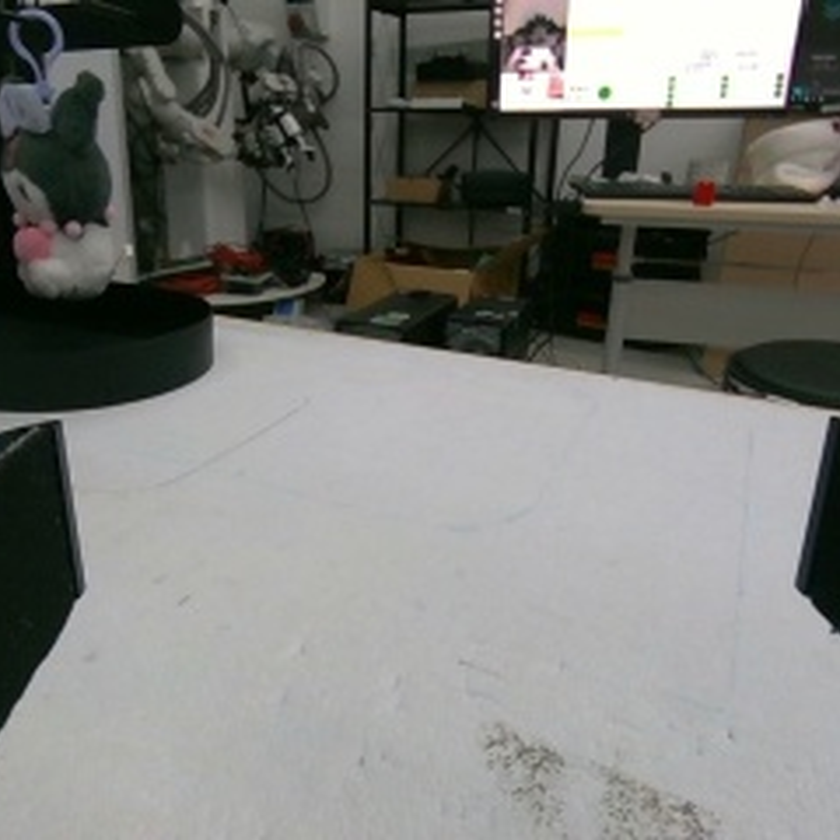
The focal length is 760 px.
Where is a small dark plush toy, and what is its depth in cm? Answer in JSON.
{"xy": [54, 166], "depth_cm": 41.7}
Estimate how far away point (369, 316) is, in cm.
174.7
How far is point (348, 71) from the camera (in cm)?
322.5
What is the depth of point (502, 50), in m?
1.612
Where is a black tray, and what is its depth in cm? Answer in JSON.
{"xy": [103, 365], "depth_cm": 36.9}
